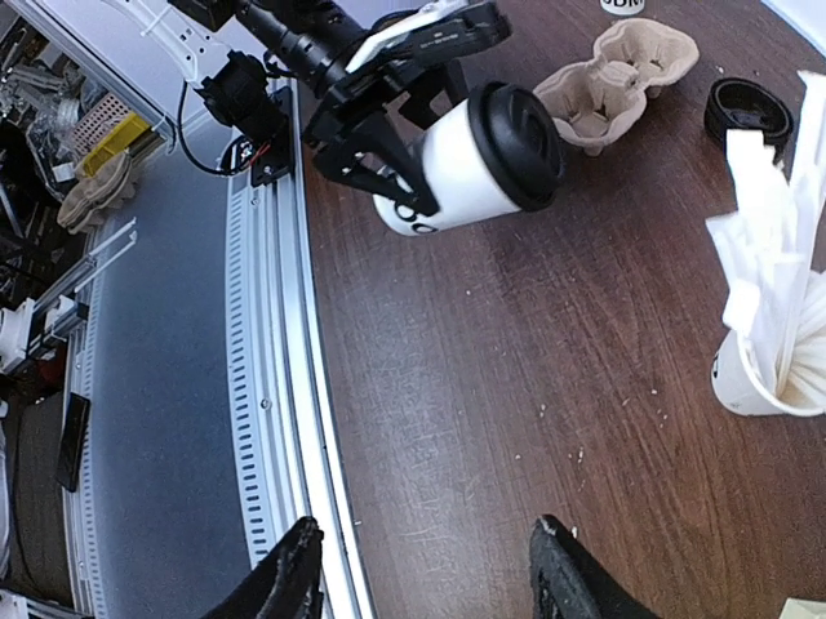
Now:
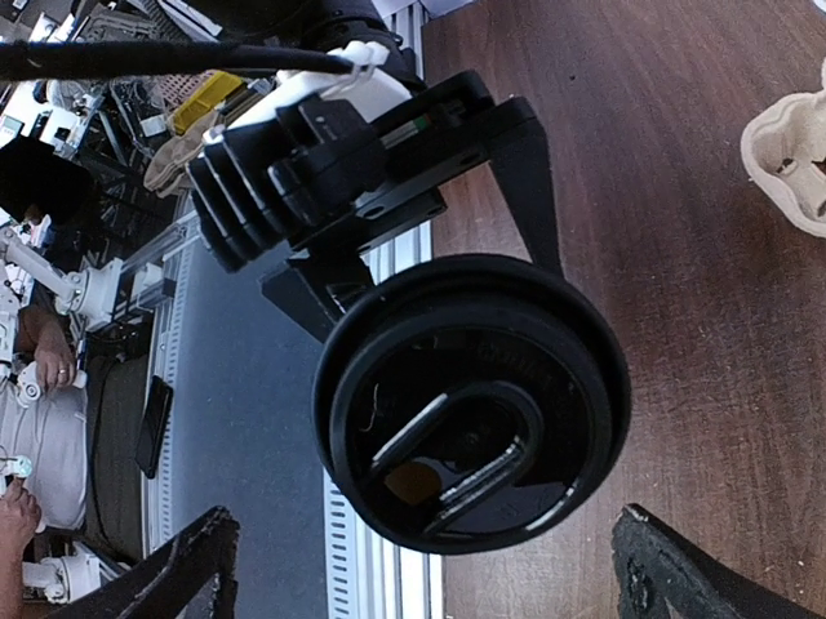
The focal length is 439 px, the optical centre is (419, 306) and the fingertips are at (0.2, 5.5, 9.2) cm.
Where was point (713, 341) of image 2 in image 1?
[527, 240]
